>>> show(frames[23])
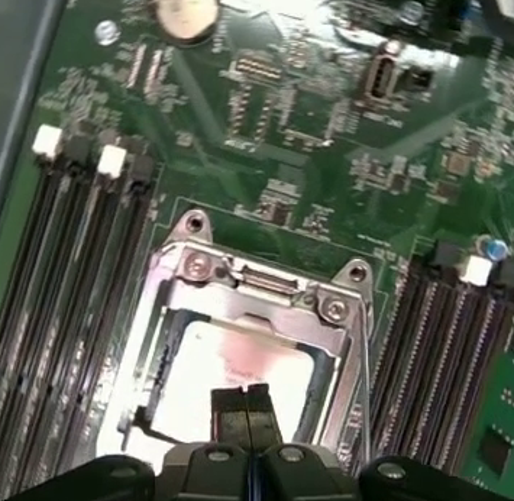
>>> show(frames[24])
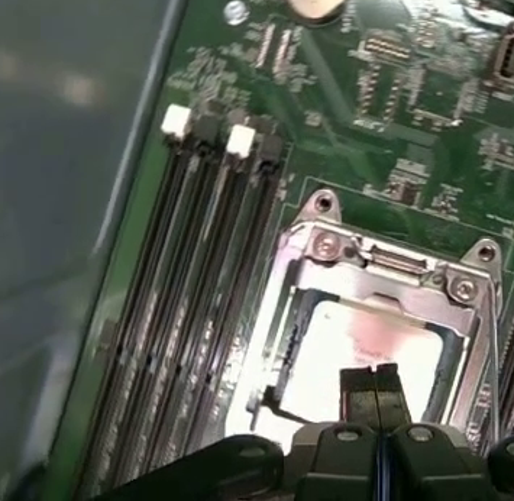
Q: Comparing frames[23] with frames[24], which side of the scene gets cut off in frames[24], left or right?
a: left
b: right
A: b
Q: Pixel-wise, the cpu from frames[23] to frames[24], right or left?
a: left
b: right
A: b
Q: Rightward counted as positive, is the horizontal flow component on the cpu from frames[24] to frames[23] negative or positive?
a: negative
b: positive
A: a
